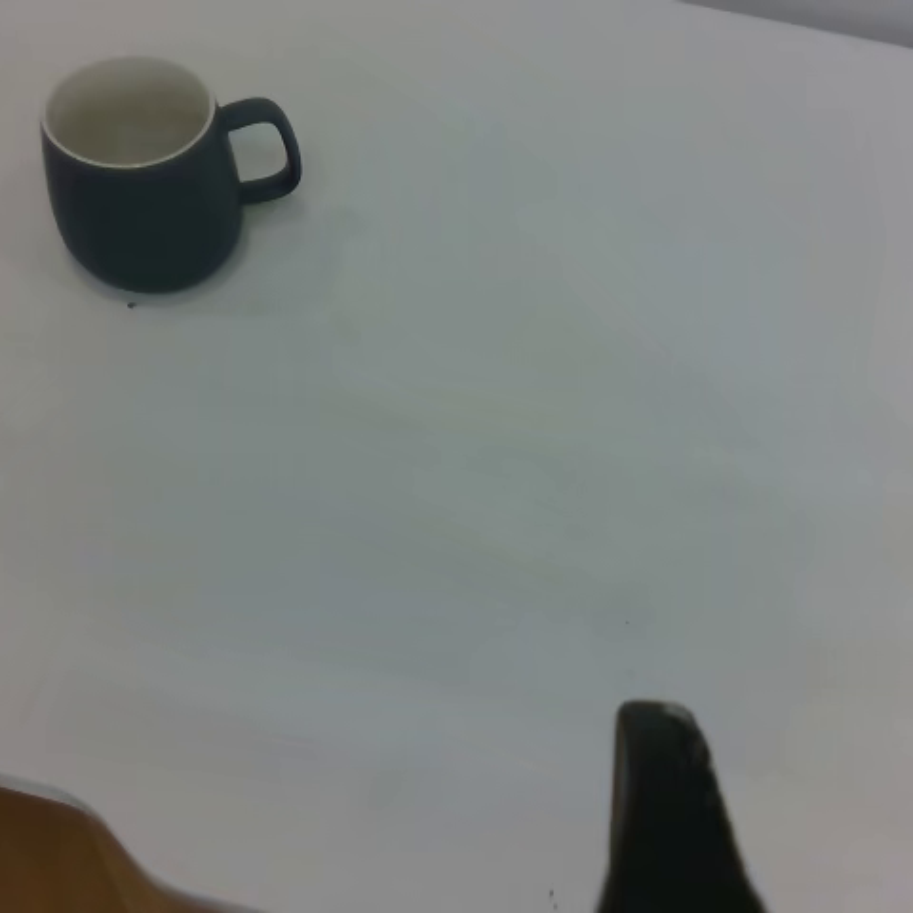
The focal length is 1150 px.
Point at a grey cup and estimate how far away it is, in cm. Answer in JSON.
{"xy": [141, 193], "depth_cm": 53.3}
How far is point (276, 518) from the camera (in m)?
0.53
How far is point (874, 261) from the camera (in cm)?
62.5
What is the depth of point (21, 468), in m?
0.54
